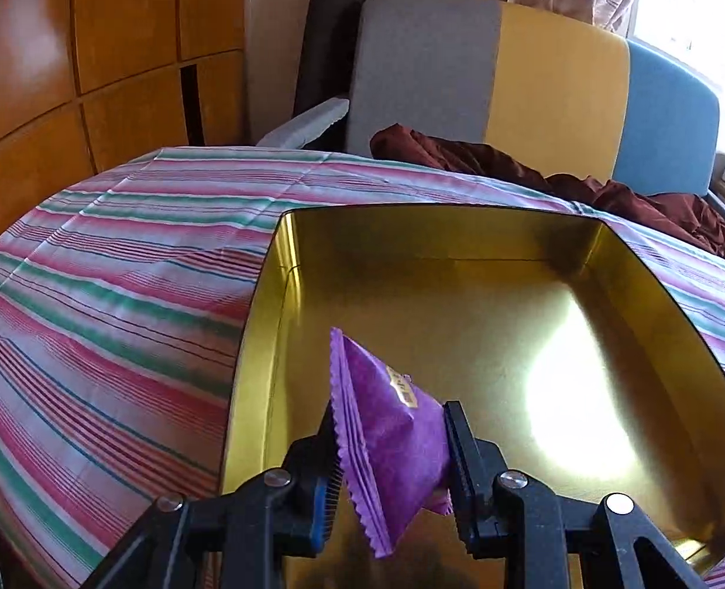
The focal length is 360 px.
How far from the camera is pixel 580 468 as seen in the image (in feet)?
0.50

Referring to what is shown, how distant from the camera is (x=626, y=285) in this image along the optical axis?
0.23m

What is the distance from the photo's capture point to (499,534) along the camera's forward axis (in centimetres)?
5.9

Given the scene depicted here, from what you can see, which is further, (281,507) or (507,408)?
(507,408)

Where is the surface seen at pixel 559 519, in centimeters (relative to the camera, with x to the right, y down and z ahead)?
(4.0, 4.6, 5.5)

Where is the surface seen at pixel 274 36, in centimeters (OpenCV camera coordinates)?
(-33.9, -93.7, 102.9)

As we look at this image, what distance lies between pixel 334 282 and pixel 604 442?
8.59 inches

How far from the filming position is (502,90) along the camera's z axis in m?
0.77

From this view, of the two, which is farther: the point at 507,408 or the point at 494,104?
the point at 494,104

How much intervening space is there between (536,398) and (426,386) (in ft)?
0.23

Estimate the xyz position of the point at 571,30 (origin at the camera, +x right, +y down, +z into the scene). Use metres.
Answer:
(0.530, -0.718, 0.636)

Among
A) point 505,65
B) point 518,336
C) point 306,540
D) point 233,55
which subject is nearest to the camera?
point 306,540

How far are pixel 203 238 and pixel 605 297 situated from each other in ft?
1.23

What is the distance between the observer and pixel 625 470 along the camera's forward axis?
0.484ft

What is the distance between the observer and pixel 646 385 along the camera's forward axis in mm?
189

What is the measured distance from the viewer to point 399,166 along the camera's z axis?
44.5 cm

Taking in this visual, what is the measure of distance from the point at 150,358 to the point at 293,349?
10.6 cm

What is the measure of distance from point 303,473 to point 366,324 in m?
0.16

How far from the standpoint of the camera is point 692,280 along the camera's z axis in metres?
0.30

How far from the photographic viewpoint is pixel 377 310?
0.25 meters

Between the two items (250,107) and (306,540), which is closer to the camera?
(306,540)

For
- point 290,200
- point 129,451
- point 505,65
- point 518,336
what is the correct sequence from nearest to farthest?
point 129,451, point 518,336, point 290,200, point 505,65

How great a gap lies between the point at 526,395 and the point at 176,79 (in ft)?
3.68
